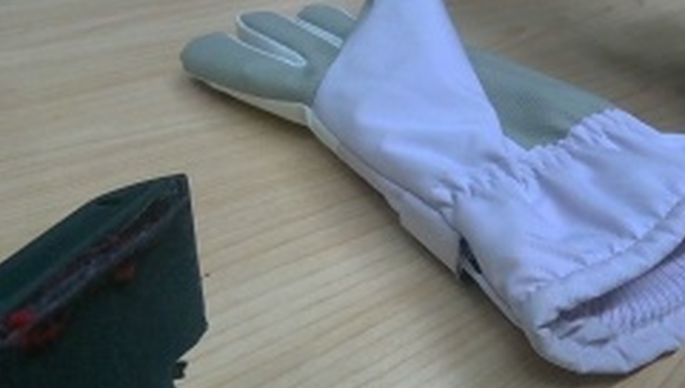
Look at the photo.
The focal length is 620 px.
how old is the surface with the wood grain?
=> I can't tell its age from a photo.
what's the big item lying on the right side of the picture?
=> It's a glove with a long cuff.
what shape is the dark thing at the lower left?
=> It's angular and blocky, with a sharp corner at the top.
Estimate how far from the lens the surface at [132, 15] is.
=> around 38.1 centimeters
